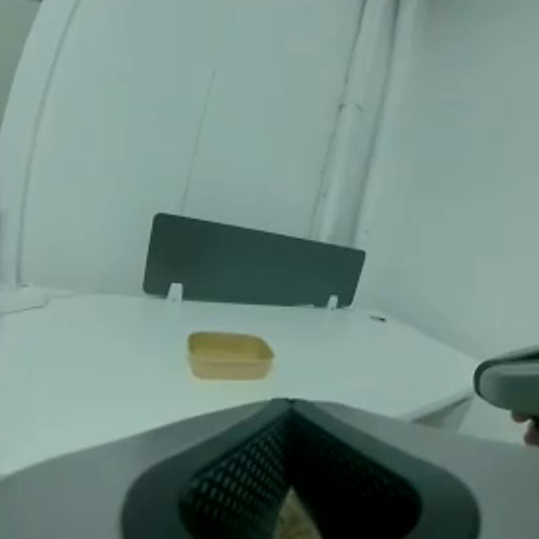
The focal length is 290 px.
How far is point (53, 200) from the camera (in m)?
0.702
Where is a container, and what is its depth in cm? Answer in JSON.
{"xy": [254, 362], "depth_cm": 55.3}
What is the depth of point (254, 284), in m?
0.959
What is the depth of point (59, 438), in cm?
28.5
